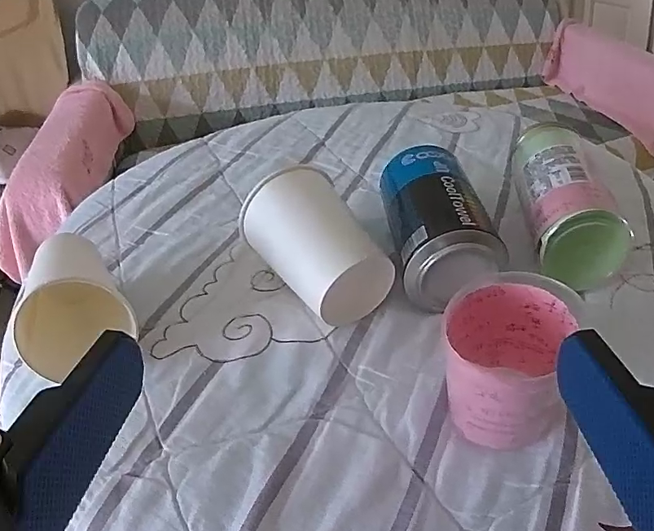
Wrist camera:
closer: the white paper cup seen at (315, 242) or the surface at (638, 80): the white paper cup seen at (315, 242)
the pink-green can seen at (570, 207) distance from viewpoint: 10.7 in
d_depth(the patterned sofa seen at (326, 36), the blue-black can seen at (437, 225)): 40.1 in
the surface at (252, 421) camera distance: 9.7 in
farther item, the pink cup seen at (500, 364) vs the cream cup seen at (71, 304): the cream cup
the surface at (510, 32) behind the table seen at (326, 507) (depth): 46.6 in
estimated depth of the surface at (160, 41): 47.3 in
